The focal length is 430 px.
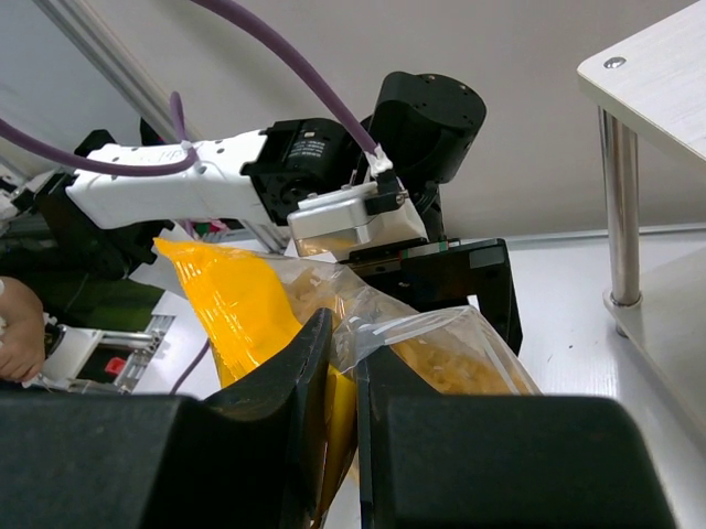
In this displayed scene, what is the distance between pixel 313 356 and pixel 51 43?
2312 millimetres

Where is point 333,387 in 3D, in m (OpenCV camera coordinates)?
(-0.007, 0.030, 0.102)

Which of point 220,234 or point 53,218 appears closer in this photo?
point 53,218

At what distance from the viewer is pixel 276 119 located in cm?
67.6

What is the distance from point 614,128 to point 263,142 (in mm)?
262

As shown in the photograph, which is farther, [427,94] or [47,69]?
[47,69]

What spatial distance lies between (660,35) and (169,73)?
638mm

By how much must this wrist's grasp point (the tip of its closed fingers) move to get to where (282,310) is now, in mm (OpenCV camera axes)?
(-23, -2, 6)

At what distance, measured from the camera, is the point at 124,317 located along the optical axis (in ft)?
8.426

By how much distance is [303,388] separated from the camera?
3.13 inches

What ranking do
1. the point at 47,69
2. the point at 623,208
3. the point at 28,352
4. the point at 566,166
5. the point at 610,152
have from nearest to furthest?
the point at 610,152, the point at 623,208, the point at 566,166, the point at 28,352, the point at 47,69

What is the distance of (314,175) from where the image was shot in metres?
0.304

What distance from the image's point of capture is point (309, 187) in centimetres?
31.1

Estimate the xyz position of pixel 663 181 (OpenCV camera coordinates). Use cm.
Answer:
(39.6, -10.6, 56.4)

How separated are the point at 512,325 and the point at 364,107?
0.434m

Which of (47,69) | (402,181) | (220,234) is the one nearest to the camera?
(402,181)

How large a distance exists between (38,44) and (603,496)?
2435 mm

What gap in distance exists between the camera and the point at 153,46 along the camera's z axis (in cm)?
63.1

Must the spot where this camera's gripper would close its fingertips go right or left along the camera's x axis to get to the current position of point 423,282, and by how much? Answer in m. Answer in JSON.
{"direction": "right", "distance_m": 0.043}

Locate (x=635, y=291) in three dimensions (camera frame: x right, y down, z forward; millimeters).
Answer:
(287, 32, 450)

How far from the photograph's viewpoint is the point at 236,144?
34.8cm

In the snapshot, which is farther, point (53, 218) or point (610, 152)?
point (53, 218)

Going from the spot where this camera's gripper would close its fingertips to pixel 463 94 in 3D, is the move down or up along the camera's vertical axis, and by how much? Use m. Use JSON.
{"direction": "up", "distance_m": 0.129}

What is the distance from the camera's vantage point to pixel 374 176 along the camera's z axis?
220 mm

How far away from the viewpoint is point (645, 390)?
472 millimetres

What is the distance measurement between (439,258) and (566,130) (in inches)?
15.80

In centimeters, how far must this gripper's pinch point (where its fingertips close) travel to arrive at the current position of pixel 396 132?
16.4
